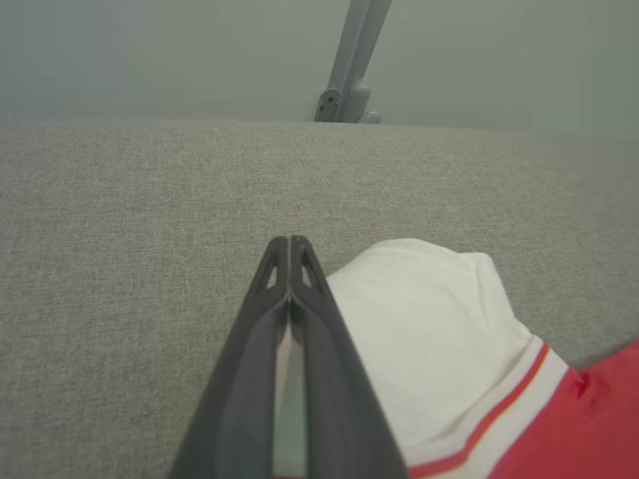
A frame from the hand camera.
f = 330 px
Point (69, 207) — depth?
15.1 centimeters
Point (482, 265) — depth?
17.1 centimeters
Point (6, 178) — depth?
15.3 centimeters
Point (261, 178) — depth?
19.9 centimeters
Point (614, 318) — depth?
19.7 centimeters
Point (263, 177) — depth?
20.0 centimeters
In this picture, how far from the camera is point (341, 27)?
47.4 centimeters
How far is point (6, 178) from point (261, 178)?
14.2 centimeters
